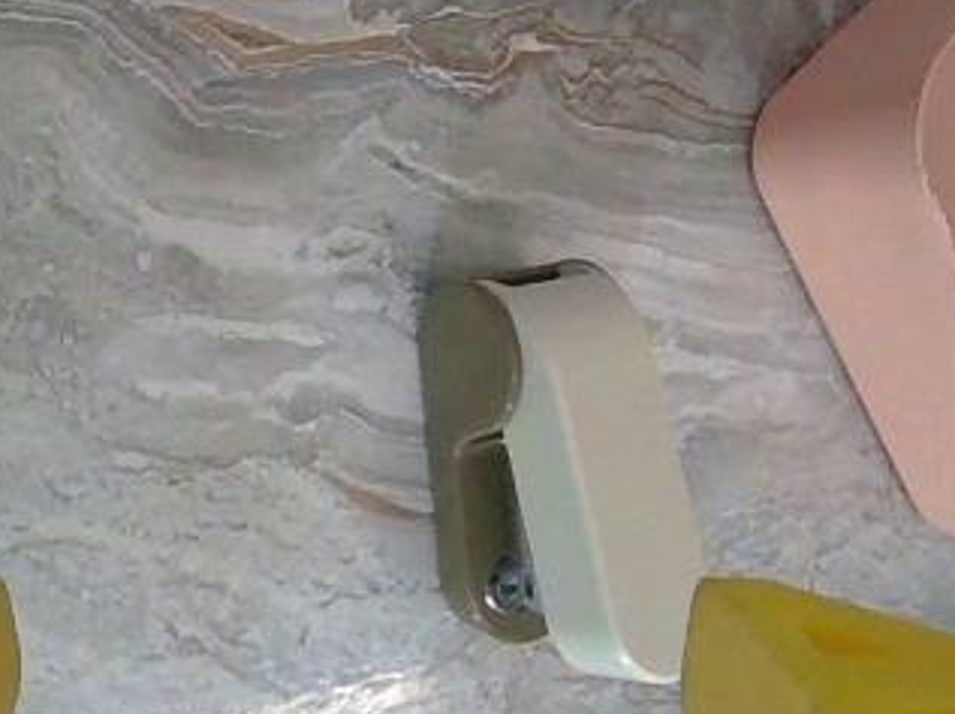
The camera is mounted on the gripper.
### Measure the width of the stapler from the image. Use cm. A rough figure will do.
4 cm

